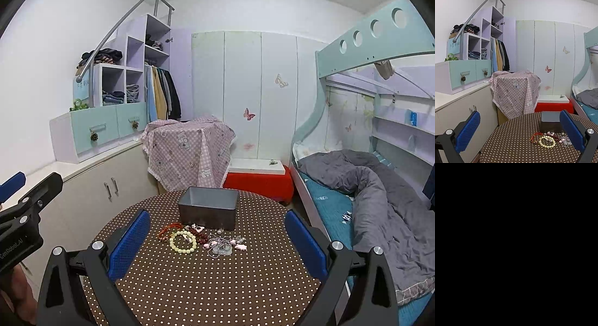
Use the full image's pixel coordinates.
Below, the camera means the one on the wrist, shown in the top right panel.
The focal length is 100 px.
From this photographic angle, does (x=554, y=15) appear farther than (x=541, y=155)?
Yes

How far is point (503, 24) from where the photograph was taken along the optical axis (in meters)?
1.680

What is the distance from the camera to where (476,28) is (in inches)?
38.78

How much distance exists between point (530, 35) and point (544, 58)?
0.497m

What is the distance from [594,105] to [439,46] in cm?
211.7

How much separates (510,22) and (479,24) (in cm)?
81.8

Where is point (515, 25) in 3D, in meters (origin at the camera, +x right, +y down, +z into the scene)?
(-0.021, -1.090, 1.718)

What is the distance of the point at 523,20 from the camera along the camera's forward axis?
5.503 ft

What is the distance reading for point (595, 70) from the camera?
151.1cm

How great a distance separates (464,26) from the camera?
79.4cm

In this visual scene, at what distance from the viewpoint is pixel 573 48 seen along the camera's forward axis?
1.567 m

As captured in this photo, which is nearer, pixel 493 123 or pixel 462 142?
pixel 462 142

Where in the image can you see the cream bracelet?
(547,142)

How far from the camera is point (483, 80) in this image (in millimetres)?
1205

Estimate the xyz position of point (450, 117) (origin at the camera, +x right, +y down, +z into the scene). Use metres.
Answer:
(-0.483, 0.256, 0.564)

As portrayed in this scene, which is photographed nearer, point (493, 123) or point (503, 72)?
point (493, 123)

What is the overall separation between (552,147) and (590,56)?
6.329 feet

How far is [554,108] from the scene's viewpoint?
1.508 meters
